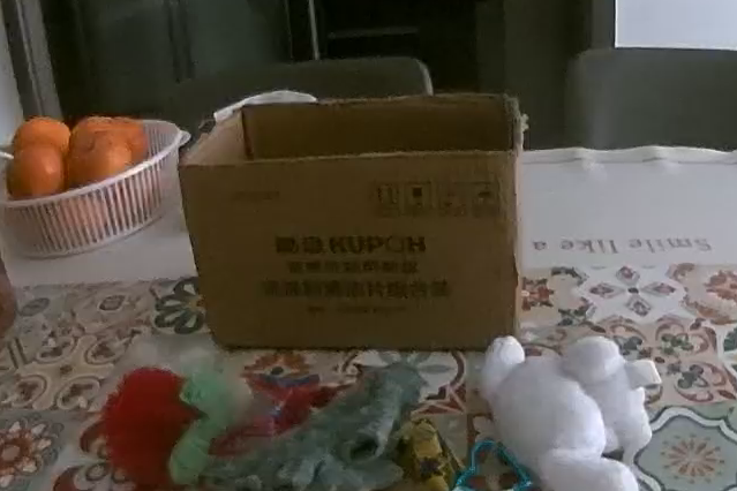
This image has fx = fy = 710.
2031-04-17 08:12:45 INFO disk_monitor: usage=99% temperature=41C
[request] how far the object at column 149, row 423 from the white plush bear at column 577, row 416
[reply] 0.247 metres
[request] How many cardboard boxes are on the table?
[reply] Just one
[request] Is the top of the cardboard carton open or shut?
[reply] Open
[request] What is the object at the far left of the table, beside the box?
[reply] It is a white plastic basket holding orange fruit.
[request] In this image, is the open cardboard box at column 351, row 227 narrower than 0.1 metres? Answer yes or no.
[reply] no
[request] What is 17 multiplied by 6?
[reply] 102
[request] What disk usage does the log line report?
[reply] 99%
